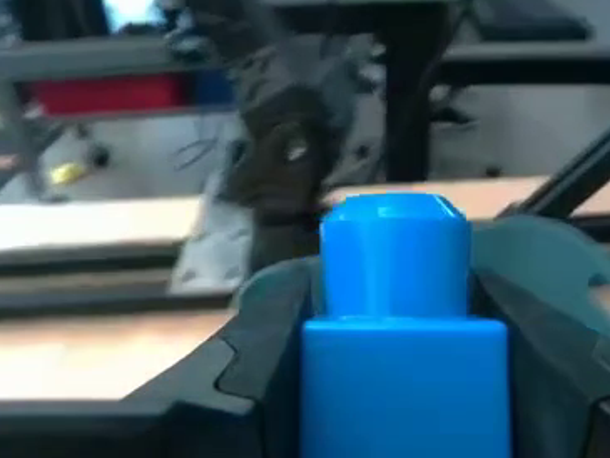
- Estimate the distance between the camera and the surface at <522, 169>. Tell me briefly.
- It's roughly 230.8 cm from the lens.
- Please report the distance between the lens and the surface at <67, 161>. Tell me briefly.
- It's about 261.3 cm away.
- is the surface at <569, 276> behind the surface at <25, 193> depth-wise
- no
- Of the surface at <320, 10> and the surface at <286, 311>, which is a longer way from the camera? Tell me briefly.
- The surface at <320, 10> is farther.
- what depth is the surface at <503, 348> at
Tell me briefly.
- Looks like 7.4 cm.
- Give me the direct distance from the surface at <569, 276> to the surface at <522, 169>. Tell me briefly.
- Somewhere around 217.4 cm.
